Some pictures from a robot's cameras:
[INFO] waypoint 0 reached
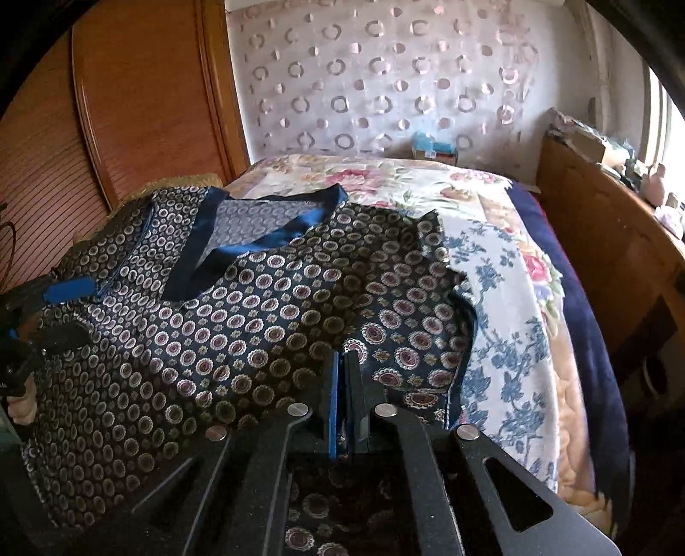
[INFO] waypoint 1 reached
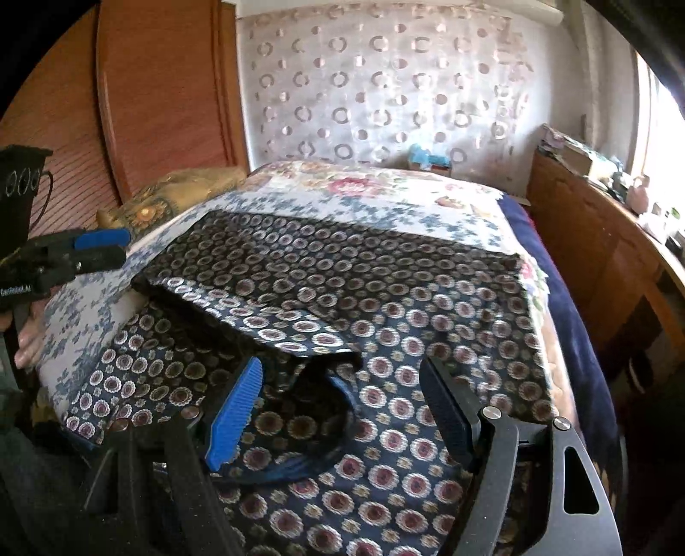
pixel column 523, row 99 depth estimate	1.2 m.
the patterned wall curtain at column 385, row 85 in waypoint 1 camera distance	1.5 m.
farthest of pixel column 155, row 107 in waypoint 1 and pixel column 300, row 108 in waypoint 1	Pixel column 300, row 108 in waypoint 1.
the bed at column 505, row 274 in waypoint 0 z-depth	0.2 m.
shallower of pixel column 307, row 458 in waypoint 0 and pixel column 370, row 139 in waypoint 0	Pixel column 307, row 458 in waypoint 0.
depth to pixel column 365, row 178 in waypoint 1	1.2 m.
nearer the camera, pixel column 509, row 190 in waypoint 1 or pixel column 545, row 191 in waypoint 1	Pixel column 545, row 191 in waypoint 1.
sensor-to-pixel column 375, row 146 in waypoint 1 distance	1.8 m.
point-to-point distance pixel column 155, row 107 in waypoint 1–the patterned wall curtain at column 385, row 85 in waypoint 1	1.5 m.
